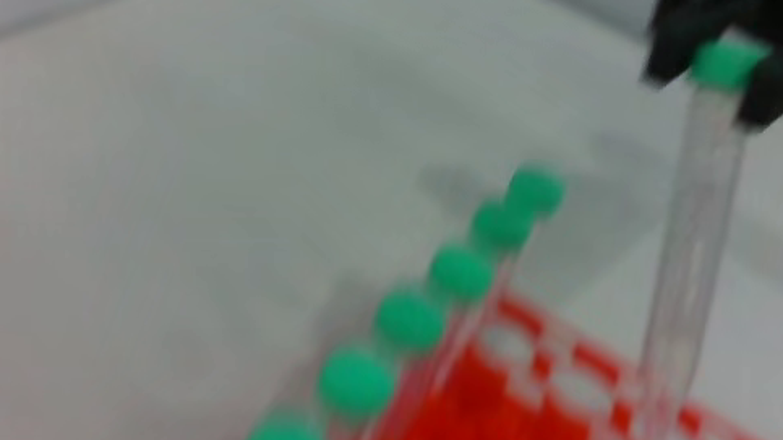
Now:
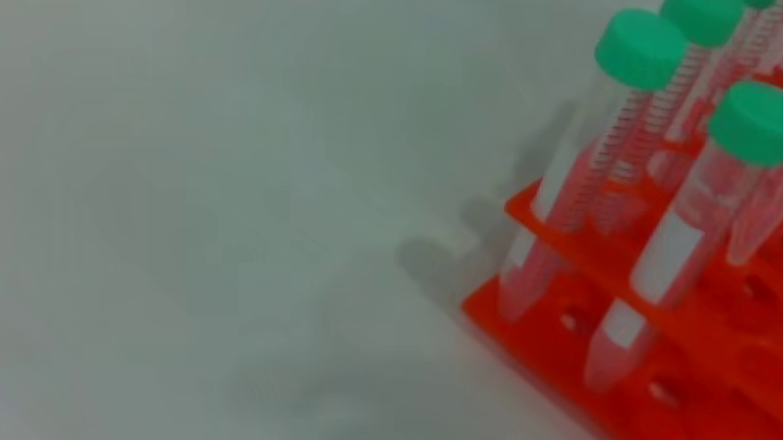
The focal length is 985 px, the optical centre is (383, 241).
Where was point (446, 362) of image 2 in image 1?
out of view
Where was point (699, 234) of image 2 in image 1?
out of view
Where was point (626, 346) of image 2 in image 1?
out of view
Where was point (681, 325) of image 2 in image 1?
out of view
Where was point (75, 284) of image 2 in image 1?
out of view
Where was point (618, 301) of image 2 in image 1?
out of view
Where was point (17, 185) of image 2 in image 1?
out of view
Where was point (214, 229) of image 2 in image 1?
out of view
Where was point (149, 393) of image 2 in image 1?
out of view
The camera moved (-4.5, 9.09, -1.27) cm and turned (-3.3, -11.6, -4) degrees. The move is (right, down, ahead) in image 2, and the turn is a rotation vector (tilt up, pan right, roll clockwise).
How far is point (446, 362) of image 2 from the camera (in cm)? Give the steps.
Same point in image 1: out of view, so can't triangulate
Depth ≈ 31.0 cm
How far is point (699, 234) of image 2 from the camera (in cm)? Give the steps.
Same point in image 1: out of view, so can't triangulate
Depth ≈ 25.8 cm
